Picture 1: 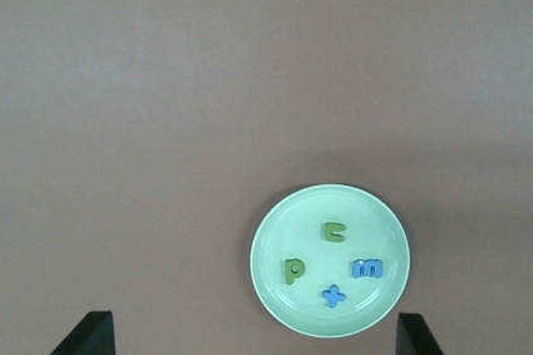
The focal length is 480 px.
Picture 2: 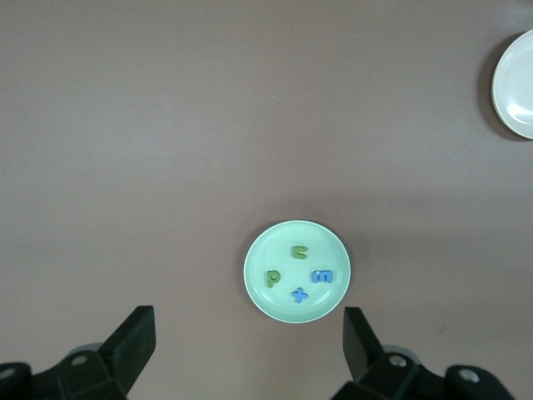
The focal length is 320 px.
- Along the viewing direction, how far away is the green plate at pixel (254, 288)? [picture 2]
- 61.5 centimeters
